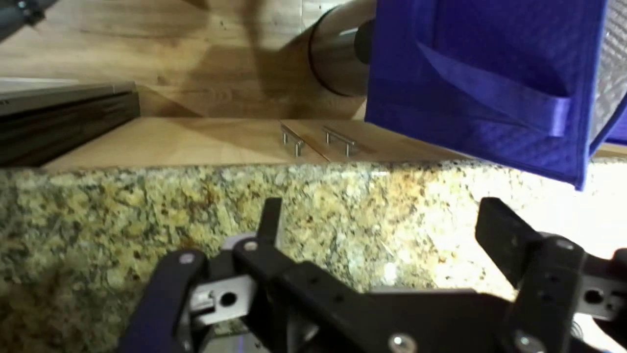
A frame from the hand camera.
depth reading for the point at (287, 63): 1212 mm.
the point at (288, 40) range from camera: 1193 mm.
proximity winner the point at (302, 131) vs the point at (337, 76): The point at (302, 131).
farther one between the point at (441, 249) and the point at (502, 120): The point at (441, 249).
